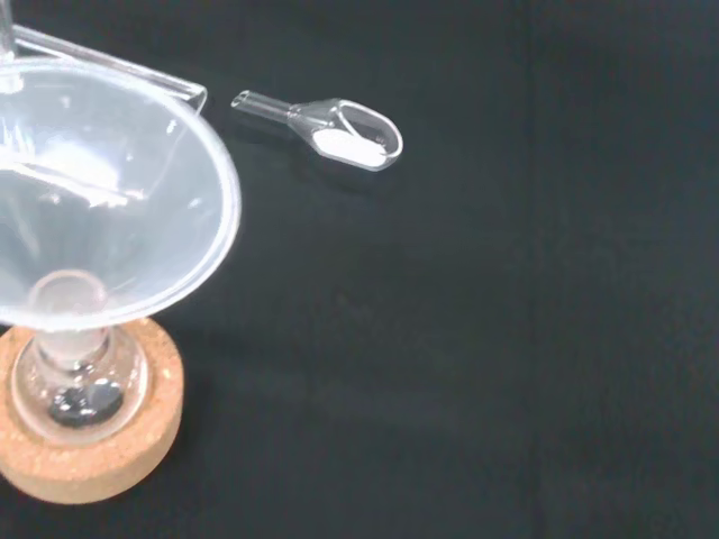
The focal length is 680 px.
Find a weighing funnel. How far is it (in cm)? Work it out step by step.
Position in the image: (343, 134)
Endpoints: (237, 95), (401, 150)
Apparent size = √((401 - 237)² + (150 - 95)²) = 173 px
Actual size ≈ 10.9 cm
Distance from the camera = focal length · actual size / apparent size = 680 · 10.9 / 173 = 42.8 cm
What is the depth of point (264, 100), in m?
0.432
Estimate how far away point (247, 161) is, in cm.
40.9
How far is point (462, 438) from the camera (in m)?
0.342
